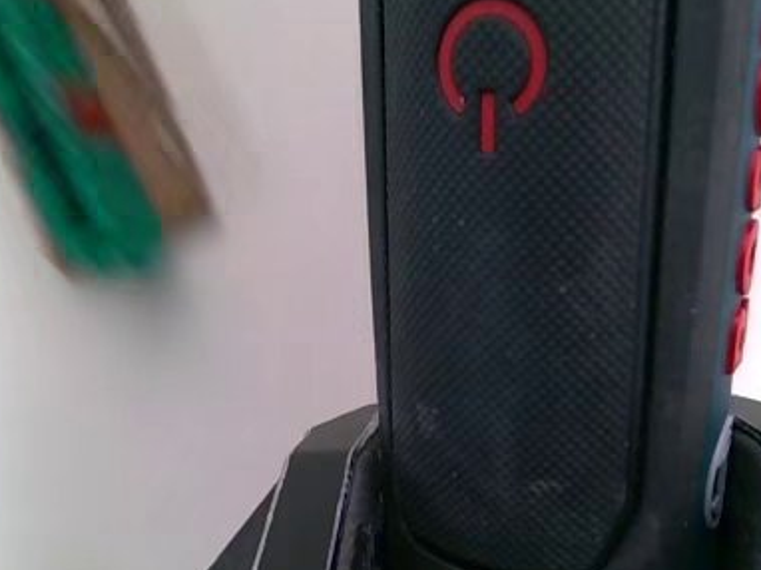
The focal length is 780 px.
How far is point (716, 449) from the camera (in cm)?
7.4
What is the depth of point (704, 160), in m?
0.06
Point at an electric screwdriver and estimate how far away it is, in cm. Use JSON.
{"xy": [566, 50], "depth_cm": 5.9}
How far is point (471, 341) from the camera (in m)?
0.07
